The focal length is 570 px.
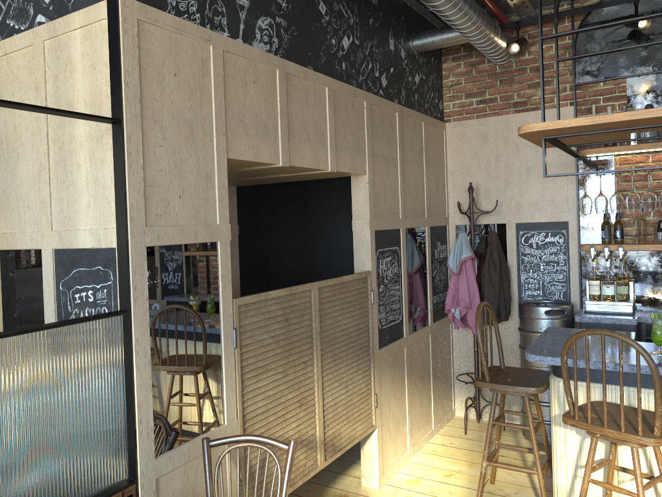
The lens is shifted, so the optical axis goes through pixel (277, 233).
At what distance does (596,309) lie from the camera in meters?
4.14

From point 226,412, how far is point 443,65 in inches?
147

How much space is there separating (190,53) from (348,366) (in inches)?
78.3

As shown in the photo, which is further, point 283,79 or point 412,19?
point 412,19

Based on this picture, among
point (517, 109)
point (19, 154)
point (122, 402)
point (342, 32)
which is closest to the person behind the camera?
point (122, 402)

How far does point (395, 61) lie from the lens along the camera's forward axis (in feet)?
13.3

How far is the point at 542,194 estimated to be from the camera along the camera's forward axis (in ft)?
14.7

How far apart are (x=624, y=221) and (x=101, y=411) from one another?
394cm

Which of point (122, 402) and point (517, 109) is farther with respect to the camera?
point (517, 109)

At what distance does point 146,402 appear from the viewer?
203cm

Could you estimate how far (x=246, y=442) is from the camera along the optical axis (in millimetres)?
2146

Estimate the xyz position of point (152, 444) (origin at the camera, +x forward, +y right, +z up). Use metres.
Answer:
(2.05, -0.44, -0.76)

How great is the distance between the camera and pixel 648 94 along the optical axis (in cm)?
408

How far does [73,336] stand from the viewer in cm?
184

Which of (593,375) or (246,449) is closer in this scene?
(246,449)

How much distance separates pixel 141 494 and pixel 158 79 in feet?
4.90

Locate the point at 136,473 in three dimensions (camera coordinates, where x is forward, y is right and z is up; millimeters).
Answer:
(1993, -491, -837)

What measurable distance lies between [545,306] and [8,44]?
3.79 meters

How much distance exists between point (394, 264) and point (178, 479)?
2.24 m

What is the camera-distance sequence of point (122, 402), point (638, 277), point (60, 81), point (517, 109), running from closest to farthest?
point (122, 402) → point (60, 81) → point (638, 277) → point (517, 109)

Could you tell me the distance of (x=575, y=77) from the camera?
14.1ft

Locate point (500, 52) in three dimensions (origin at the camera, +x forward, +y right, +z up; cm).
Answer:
(432, 169, 138)

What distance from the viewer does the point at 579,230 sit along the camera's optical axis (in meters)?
4.33
